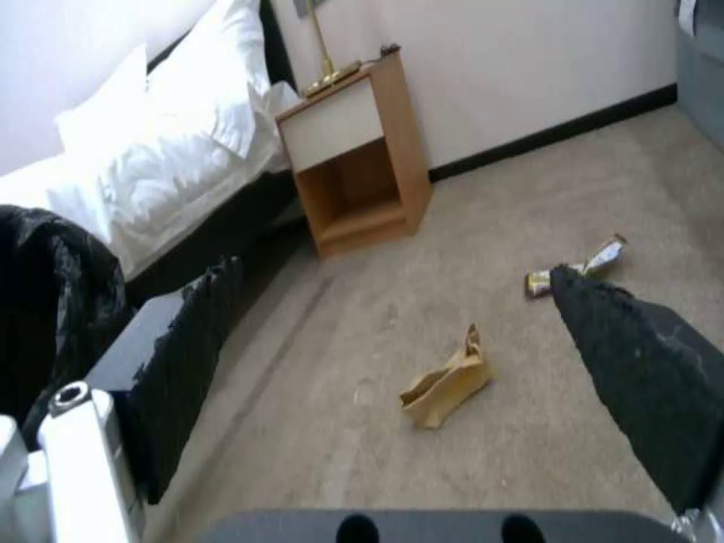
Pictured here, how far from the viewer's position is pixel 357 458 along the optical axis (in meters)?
0.673

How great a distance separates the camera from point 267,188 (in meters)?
1.403

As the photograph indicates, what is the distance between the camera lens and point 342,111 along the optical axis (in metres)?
1.208

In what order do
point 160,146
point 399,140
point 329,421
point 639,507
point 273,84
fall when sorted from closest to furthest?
point 639,507 → point 329,421 → point 160,146 → point 399,140 → point 273,84

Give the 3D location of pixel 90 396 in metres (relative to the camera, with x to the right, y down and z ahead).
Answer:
(-0.054, 0.018, 0.072)

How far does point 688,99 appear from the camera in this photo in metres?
1.079

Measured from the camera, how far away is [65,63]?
1.993 m

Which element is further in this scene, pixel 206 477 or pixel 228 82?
pixel 228 82

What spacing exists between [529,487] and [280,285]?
43.51 inches

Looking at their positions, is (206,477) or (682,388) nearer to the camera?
(682,388)

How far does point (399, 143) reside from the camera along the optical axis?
1.287 metres

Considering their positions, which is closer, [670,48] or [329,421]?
[329,421]

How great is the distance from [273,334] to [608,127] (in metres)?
1.268

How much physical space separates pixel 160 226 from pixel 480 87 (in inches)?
45.70

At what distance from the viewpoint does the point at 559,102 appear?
1.323 metres

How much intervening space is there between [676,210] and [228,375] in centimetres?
118.8

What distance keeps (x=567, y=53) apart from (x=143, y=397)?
152.4 cm

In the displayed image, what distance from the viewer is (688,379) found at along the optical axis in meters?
0.072

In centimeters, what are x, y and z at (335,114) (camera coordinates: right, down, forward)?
(-9.3, -39.5, 121.9)

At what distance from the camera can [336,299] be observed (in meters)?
1.169

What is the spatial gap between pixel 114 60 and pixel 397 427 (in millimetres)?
2104

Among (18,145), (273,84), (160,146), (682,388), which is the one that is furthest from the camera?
(18,145)

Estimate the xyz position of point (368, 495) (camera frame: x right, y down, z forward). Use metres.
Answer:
(0.009, 0.279, 0.607)
